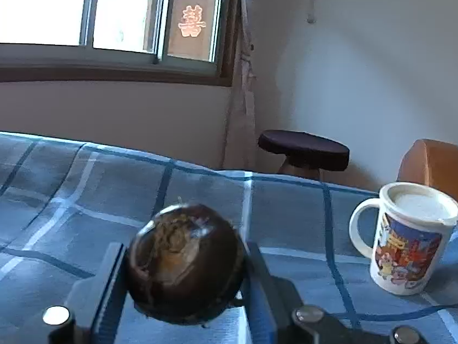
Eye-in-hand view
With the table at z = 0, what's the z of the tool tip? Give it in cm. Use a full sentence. The fingertips are 10.9 cm off the table.
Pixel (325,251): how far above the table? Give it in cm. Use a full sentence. Pixel (325,251) is 0.0 cm above the table.
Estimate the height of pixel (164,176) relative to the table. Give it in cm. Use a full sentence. Measured up from the table, pixel (164,176) is at 4.3 cm.
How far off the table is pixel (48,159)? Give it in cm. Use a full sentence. Pixel (48,159) is 4.1 cm above the table.
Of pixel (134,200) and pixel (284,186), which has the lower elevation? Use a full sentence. The one that's lower is pixel (134,200).
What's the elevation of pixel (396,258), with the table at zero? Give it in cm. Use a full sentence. Measured up from the table, pixel (396,258) is at 3.9 cm.
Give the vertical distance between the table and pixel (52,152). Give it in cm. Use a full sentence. Pixel (52,152) is 4.8 cm above the table.
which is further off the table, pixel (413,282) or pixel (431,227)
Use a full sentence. Of pixel (413,282) and pixel (431,227), pixel (431,227) is higher.
